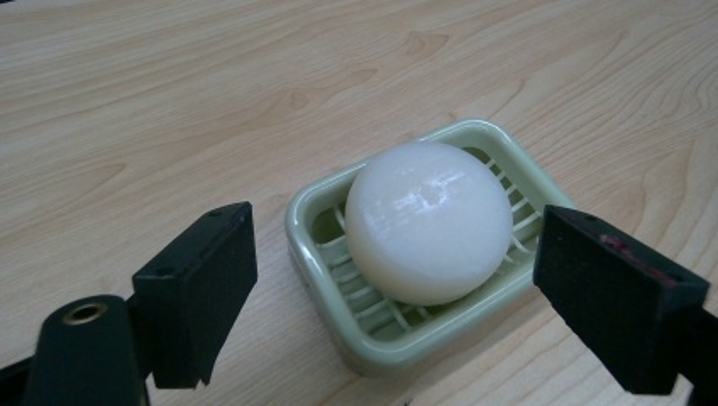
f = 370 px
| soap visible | Y |
